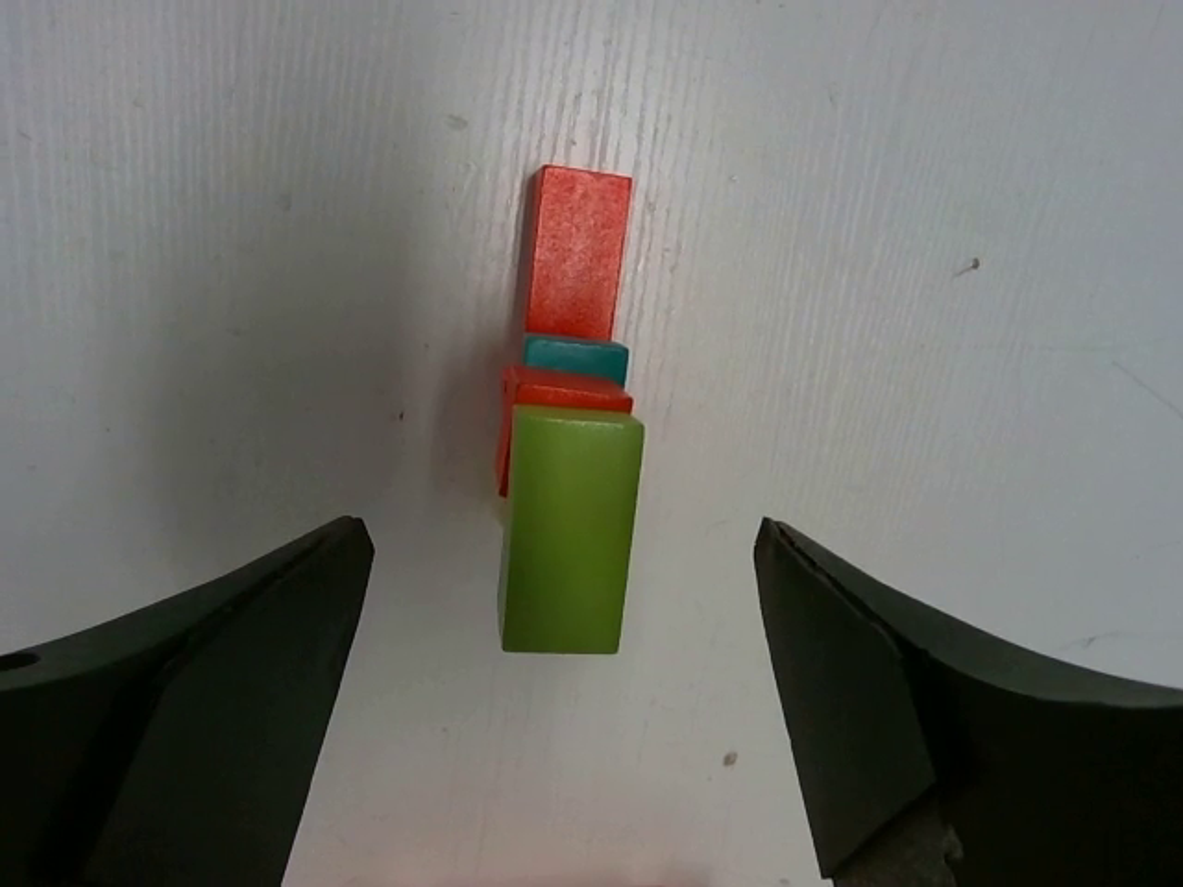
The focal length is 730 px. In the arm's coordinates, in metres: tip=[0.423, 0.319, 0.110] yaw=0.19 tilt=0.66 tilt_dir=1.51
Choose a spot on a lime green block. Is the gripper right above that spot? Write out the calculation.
Lime green block: pixel (573, 457)
Where the gripper would land: (561, 535)
Gap right in the picture ≈ 0.002 m
Gap up in the picture ≈ 0.018 m
Picture right, in the arm's axes = (cos(yaw), sin(yaw)) = (cos(0.19), sin(0.19)) = (0.982, 0.189)
Picture up, in the arm's axes = (-sin(yaw), cos(yaw)) = (-0.189, 0.982)
Move = gap right × picture right + gap up × picture up = 0.002 × (0.982, 0.189) + 0.018 × (-0.189, 0.982) = (-0.001, 0.018) m
Goal = tip + move = (0.423, 0.319) + (-0.001, 0.018) = (0.422, 0.337) m
Length of the move = √((-0.001)² + 0.018²) = 0.018 m
Lined up (within 0.02 m)? 0.018 < 0.02, so yes
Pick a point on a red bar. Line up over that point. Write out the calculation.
Red bar: pixel (581, 207)
Where the gripper would land: (561, 535)
Gap right in the picture ≈ 0.016 m
Gap up in the picture ≈ 0.069 m
Picture right, in the arm's axes = (cos(yaw), sin(yaw)) = (cos(0.19), sin(0.19)) = (0.982, 0.189)
Picture up, in the arm's axes = (-sin(yaw), cos(yaw)) = (-0.189, 0.982)
Move = gap right × picture right + gap up × picture up = 0.016 × (0.982, 0.189) + 0.069 × (-0.189, 0.982) = (0.003, 0.071) m
Goal = tip + move = (0.423, 0.319) + (0.003, 0.071) = (0.426, 0.390) m
Length of the move = √(0.003² + 0.071²) = 0.071 m
Lined up before the move (within 0.02 m)? 0.071 ≥ 0.02, so no
